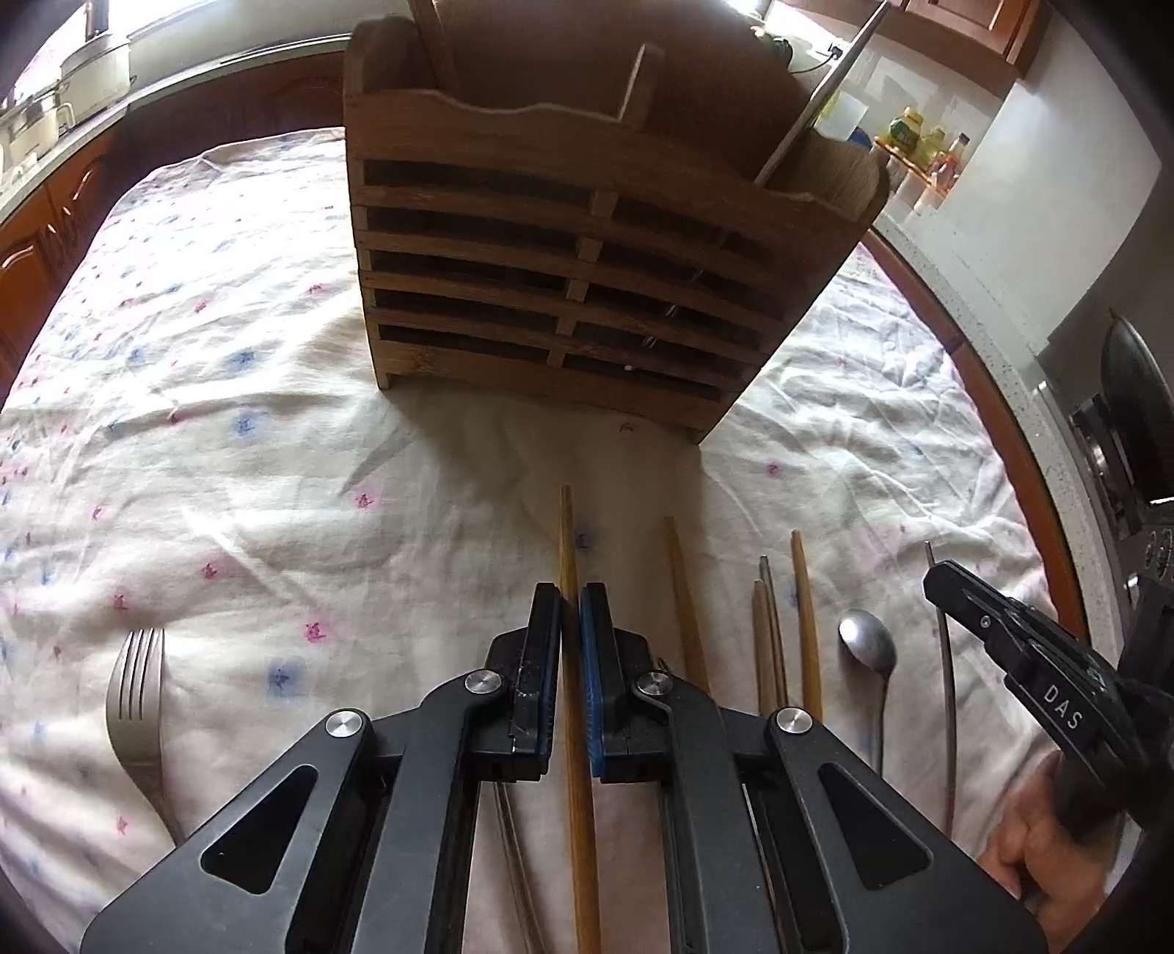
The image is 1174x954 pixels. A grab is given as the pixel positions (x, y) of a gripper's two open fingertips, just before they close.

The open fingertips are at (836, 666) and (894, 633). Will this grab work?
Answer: Yes

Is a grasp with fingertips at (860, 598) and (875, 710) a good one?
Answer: No

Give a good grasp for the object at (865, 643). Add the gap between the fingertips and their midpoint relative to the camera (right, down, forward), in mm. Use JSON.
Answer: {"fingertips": [[833, 674], [898, 636]], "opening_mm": 52, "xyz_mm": [134, 76, 156]}

